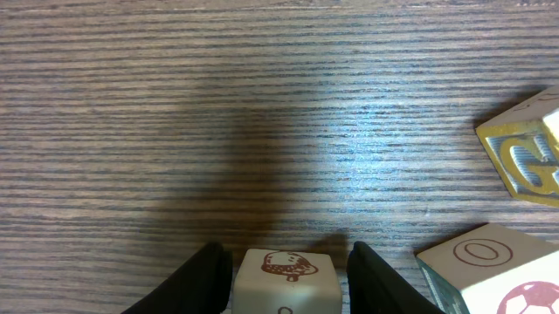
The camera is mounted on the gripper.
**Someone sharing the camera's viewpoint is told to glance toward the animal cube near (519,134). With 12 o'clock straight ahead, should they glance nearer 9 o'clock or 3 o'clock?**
3 o'clock

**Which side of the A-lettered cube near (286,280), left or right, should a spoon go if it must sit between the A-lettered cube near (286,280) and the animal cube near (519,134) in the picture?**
right

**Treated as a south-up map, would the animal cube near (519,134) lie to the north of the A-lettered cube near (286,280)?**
no

